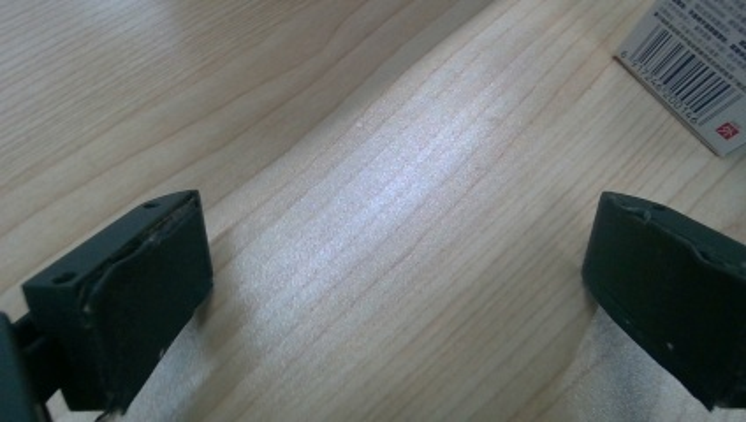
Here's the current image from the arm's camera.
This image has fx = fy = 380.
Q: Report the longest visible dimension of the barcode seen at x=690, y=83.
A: Probably 3.0 cm.
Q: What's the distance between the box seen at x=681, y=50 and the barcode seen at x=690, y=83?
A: Somewhere around 1.0 cm.
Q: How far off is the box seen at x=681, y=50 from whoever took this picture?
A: That's 10.8 cm.
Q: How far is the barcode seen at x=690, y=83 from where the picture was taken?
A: The camera is 11.0 cm from the barcode seen at x=690, y=83.
